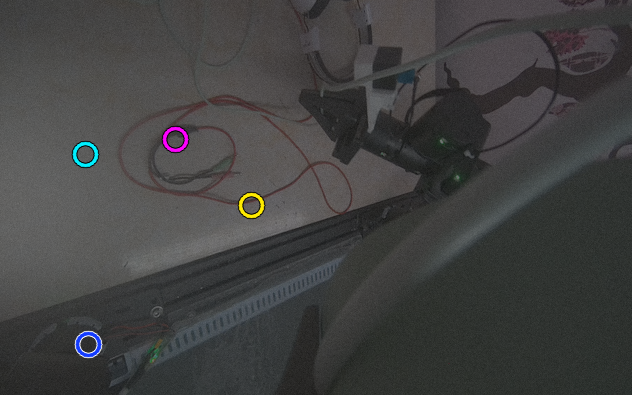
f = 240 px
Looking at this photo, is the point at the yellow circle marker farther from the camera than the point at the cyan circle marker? Yes.
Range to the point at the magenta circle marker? 35.2cm.
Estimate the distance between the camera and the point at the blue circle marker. 29.5cm.
